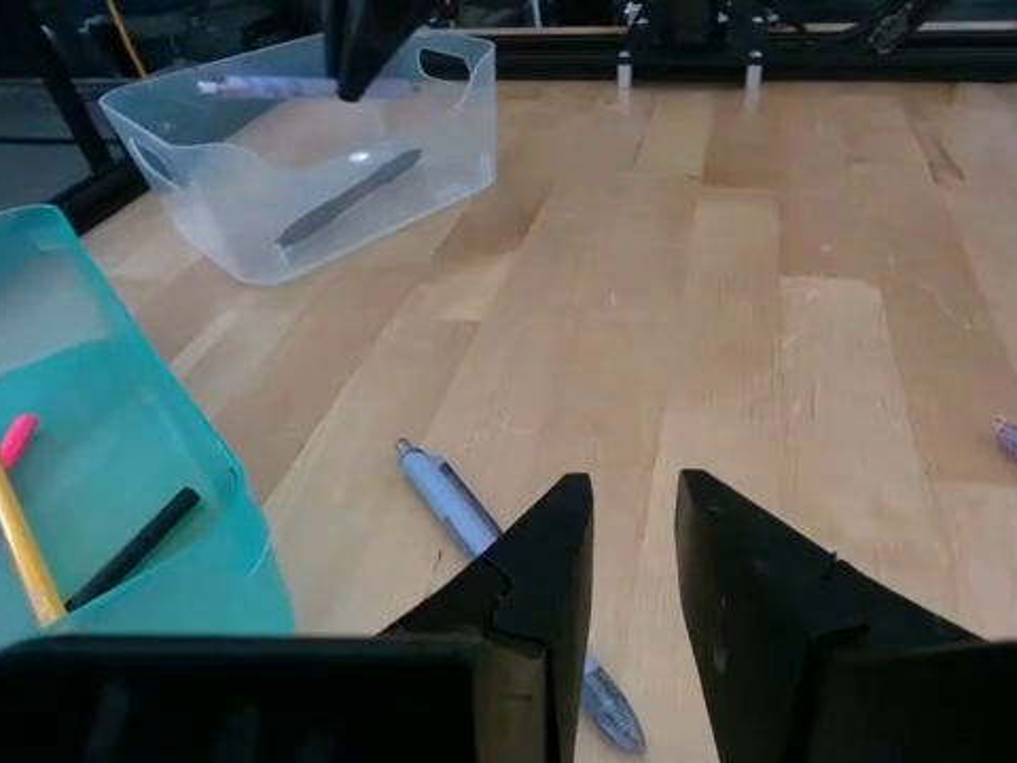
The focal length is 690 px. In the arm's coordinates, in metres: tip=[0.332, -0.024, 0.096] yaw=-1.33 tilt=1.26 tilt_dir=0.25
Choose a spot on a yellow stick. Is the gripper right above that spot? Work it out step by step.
Yellow stick: pixel (41, 590)
Spot straight below the gripper: below the picture
Gap right in the picture: about -0.180 m
Gap up in the picture: about 0.055 m
Picture right, in the arm's axes = (cos(yaw), sin(yaw)) = (cos(-1.33), sin(-1.33)) = (0.238, -0.971)
Picture up, in the arm's axes = (-sin(yaw), cos(yaw)) = (0.971, 0.238)
Move = gap right * picture right + gap up * picture up = -0.180 * (0.238, -0.971) + 0.055 * (0.971, 0.238) = (0.011, 0.188) m
Goal = tip + move = (0.332, -0.024) + (0.011, 0.188) = (0.343, 0.164) m
Distance to move = sqrt(0.011^2 + 0.188^2) = 0.188 m
Lined up (within 0.02 m)? 0.188 >= 0.02, so no
